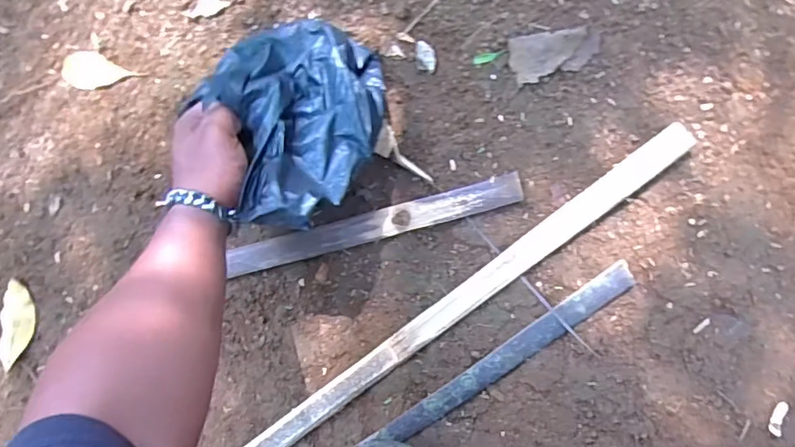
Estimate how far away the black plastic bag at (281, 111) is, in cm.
47.0
